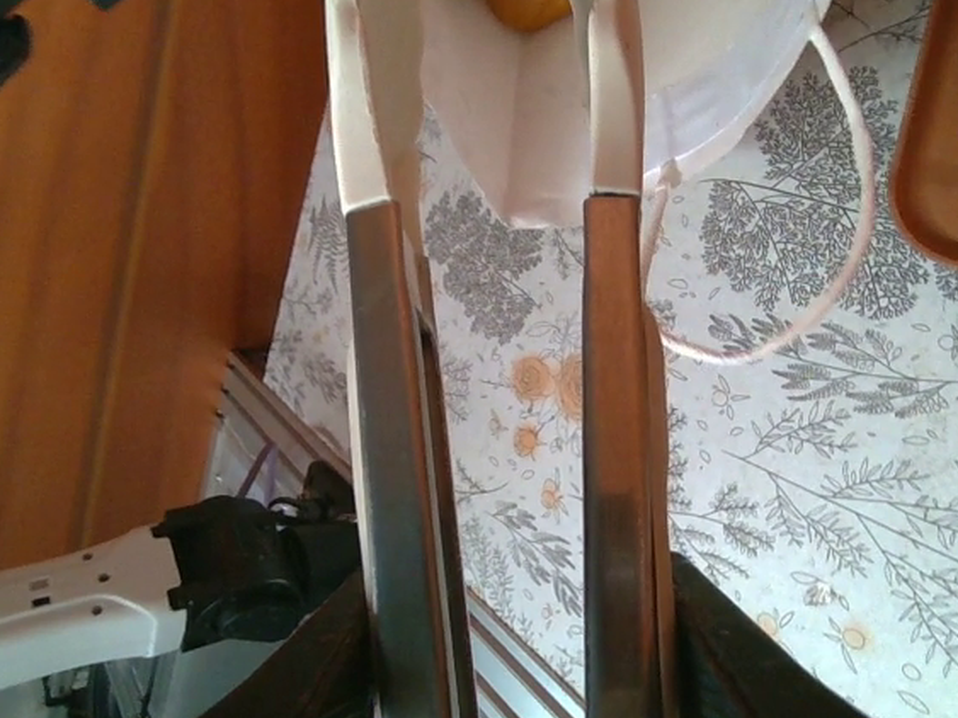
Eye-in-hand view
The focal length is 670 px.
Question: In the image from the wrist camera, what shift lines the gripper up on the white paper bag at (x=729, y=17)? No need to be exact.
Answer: 8 cm to the right / 8 cm up

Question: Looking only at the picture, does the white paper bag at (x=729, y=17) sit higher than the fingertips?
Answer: yes

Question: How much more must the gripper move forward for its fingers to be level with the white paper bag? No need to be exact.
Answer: 22 cm

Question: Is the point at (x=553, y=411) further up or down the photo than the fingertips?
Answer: up

